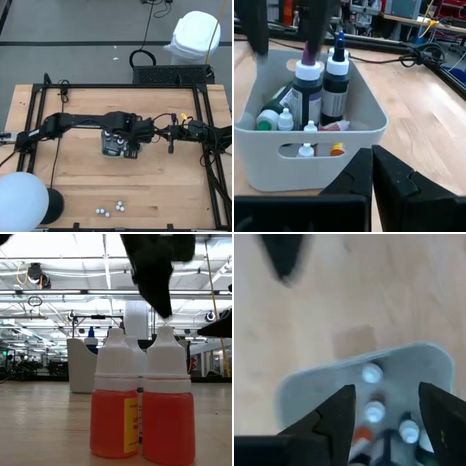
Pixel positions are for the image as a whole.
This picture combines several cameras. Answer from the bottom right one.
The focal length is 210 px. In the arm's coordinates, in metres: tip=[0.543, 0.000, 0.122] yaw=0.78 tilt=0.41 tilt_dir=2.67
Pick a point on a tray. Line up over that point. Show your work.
Tray: pixel (429, 359)
Spot straight below the gripper: (390, 374)
Gap right in the image ~ 0.040 m
Gap up in the image ~ 0.014 m
Image right, in the arm's axes = (cos(yaw), sin(yaw)) = (cos(0.78), sin(0.78)) = (0.711, 0.703)
Image up, in the arm's axes = (-sin(yaw), cos(yaw)) = (-0.703, 0.711)
Move = gap right * image right + gap up * image up = 0.040 * (0.711, 0.703) + 0.014 * (-0.703, 0.711) = (0.019, 0.038) m
Goal = tip + move = (0.543, 0.000) + (0.019, 0.038) = (0.562, 0.038) m
Length of the move = sqrt(0.019**2 + 0.038**2) = 0.042 m
Lined up to begin with (within 0.02 m)? 0.042 >= 0.02, so no
